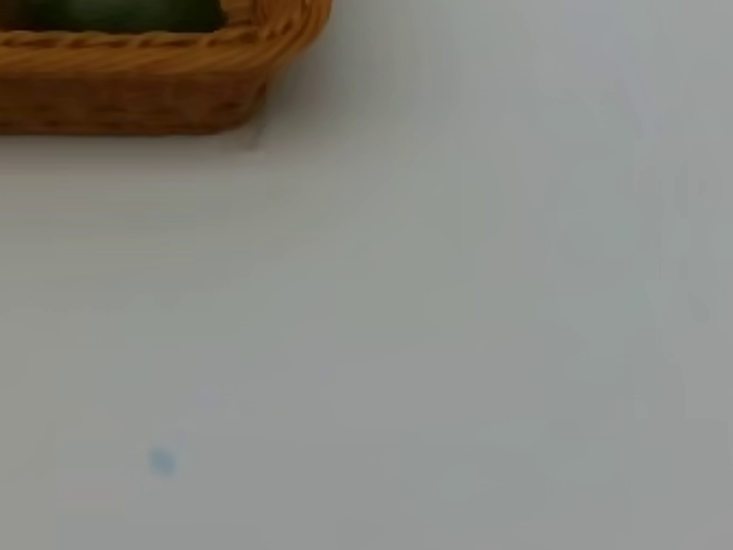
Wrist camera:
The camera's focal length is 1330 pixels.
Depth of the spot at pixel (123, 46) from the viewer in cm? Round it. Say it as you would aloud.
Forty-nine centimetres
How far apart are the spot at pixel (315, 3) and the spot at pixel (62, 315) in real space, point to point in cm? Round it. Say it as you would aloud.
Sixteen centimetres
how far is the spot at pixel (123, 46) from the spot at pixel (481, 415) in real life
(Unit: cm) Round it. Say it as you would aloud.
Nineteen centimetres
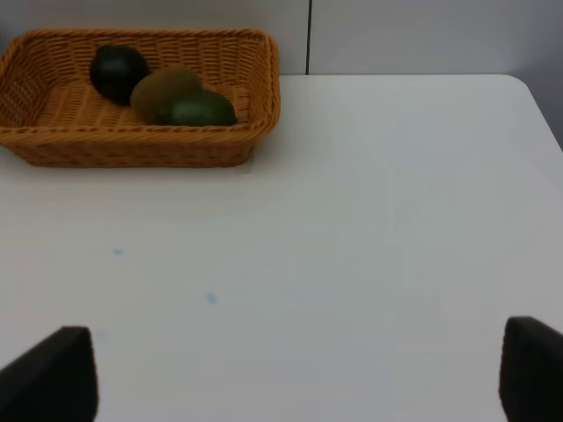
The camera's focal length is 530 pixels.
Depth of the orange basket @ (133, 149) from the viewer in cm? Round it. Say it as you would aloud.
Fifty-two centimetres
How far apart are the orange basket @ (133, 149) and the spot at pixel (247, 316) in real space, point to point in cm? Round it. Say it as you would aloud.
Twenty centimetres
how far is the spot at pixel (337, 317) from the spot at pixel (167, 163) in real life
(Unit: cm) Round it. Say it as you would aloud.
Twenty-four centimetres
